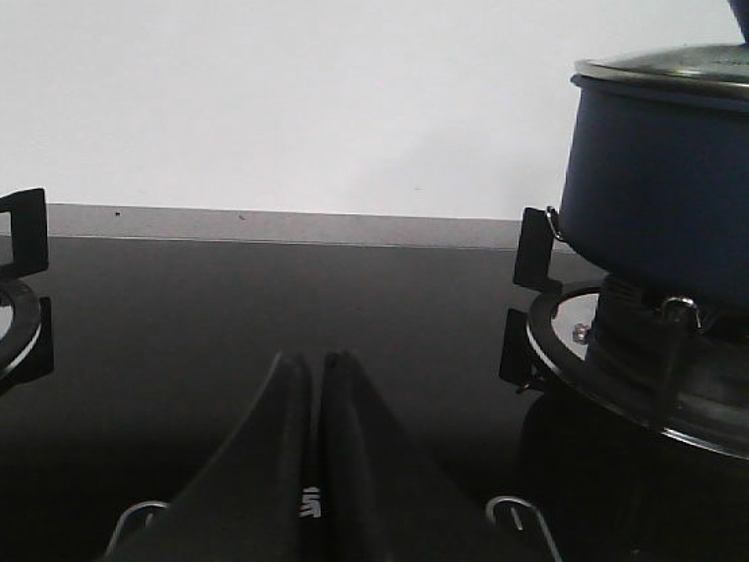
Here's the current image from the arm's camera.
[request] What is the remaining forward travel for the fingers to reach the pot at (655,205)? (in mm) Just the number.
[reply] 167
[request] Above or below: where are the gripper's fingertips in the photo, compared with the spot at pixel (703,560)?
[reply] above
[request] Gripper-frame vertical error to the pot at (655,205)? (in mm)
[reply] down: 25
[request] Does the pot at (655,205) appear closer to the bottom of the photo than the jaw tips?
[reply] no
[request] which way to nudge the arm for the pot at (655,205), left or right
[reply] right
